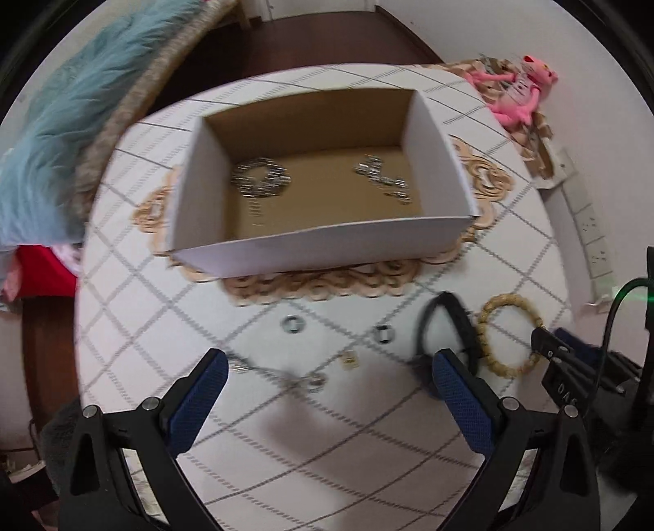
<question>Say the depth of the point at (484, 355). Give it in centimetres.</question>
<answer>16.3 centimetres</answer>
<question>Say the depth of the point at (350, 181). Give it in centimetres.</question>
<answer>20.5 centimetres</answer>
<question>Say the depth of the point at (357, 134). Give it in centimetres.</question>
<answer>19.7 centimetres</answer>
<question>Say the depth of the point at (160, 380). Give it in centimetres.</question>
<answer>17.4 centimetres</answer>
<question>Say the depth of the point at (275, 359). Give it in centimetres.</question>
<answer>17.5 centimetres</answer>
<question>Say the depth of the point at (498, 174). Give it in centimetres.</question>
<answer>20.4 centimetres</answer>
